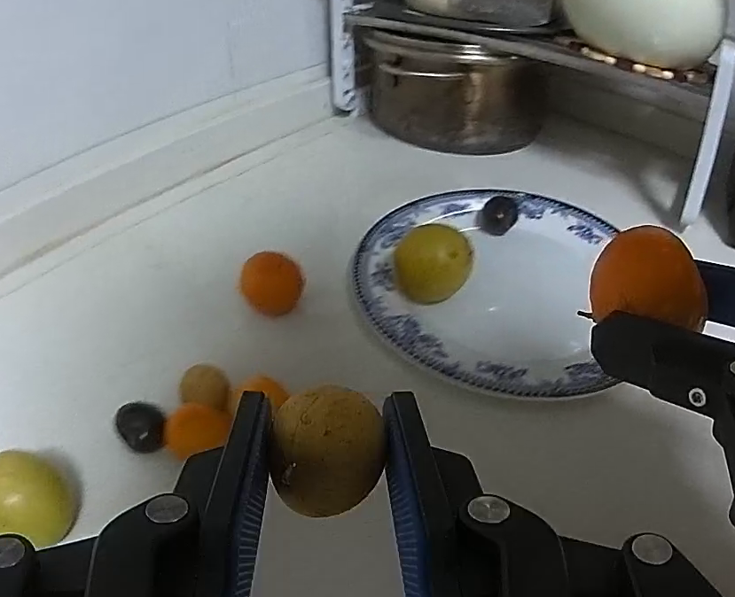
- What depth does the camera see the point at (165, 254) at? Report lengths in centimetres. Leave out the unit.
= 38.6
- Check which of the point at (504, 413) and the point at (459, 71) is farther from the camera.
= point at (459, 71)
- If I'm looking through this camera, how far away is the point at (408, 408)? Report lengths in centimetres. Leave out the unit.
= 11.3
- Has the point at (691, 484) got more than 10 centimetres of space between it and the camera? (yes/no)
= yes
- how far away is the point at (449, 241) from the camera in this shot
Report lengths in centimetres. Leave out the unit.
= 32.2
